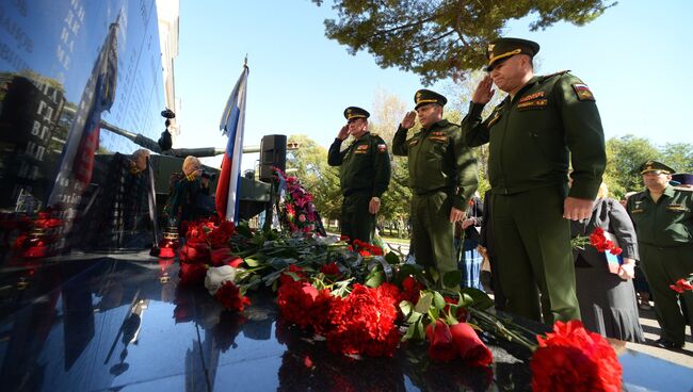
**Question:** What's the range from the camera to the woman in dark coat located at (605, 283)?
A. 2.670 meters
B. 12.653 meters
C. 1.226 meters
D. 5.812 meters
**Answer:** A.

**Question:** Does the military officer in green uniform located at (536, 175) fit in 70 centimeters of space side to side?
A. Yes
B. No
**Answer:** A.

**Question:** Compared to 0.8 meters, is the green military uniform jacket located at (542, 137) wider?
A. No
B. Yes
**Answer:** A.

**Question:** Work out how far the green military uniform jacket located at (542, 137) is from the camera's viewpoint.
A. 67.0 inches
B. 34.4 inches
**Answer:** A.

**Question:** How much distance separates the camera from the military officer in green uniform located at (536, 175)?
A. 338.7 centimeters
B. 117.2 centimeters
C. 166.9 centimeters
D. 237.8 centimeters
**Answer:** C.

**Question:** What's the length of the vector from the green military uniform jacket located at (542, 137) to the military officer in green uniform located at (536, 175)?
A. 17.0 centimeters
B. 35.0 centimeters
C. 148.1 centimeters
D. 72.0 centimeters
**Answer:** A.

